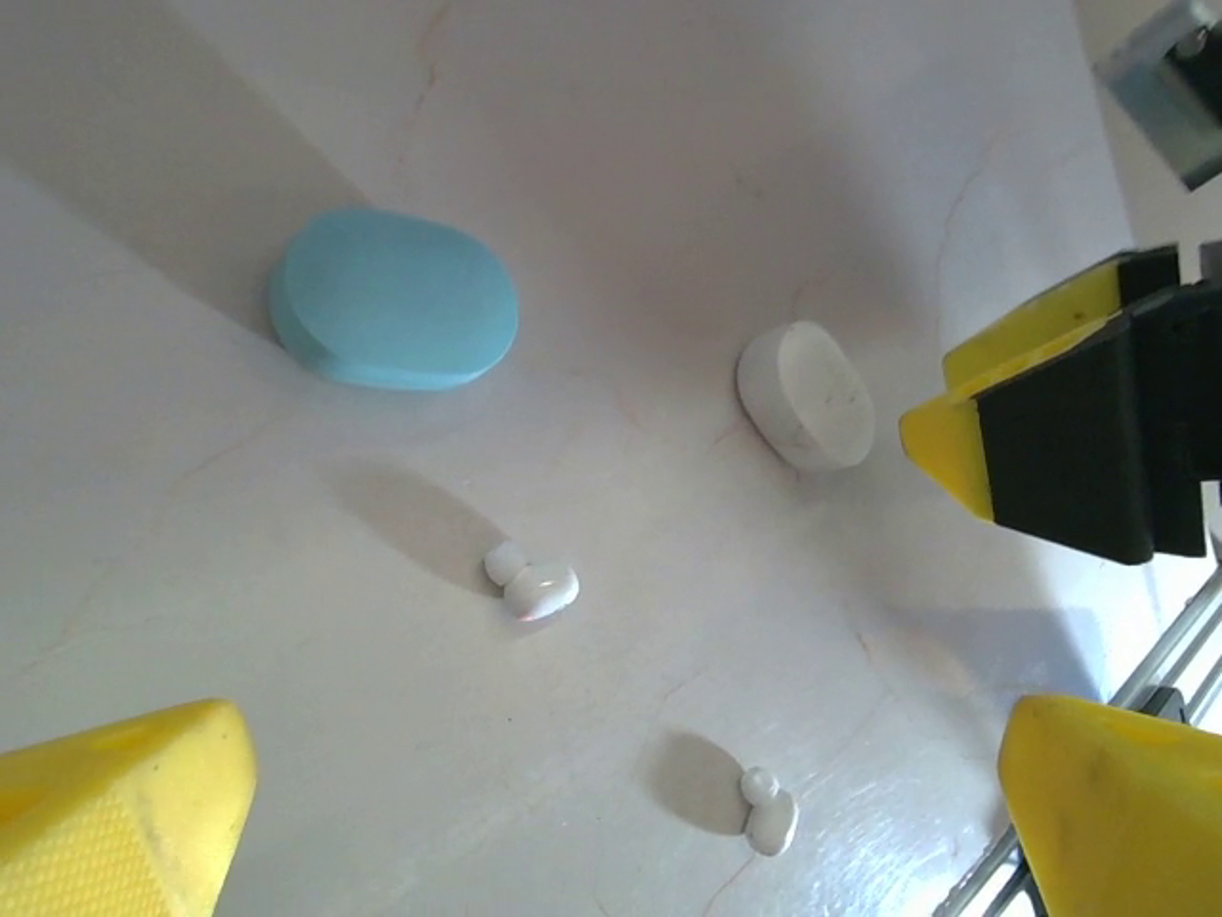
Which way should the gripper drift, left or right, to bump into the blue case at pixel (396,300)?
A) left B) right
-> A)
Suppose the image is mirrored so that its top and bottom trade places. Is the white case at pixel (806,394) then on the left or right side?
A) left B) right
-> B)
